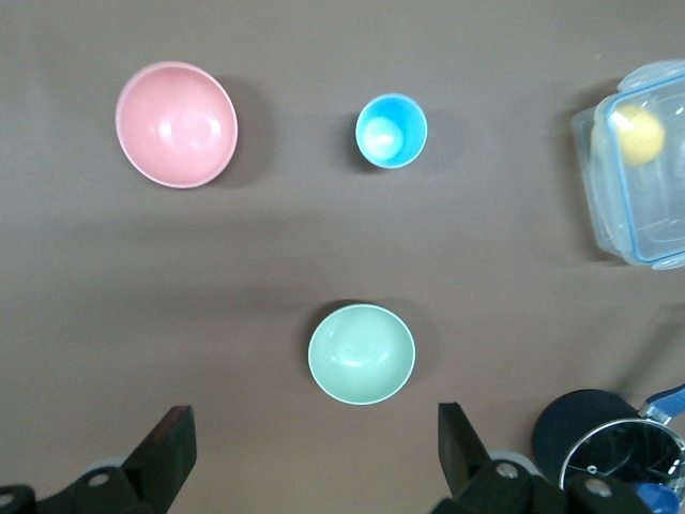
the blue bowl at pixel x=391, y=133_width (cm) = 8.1
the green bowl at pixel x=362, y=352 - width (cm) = 13.8
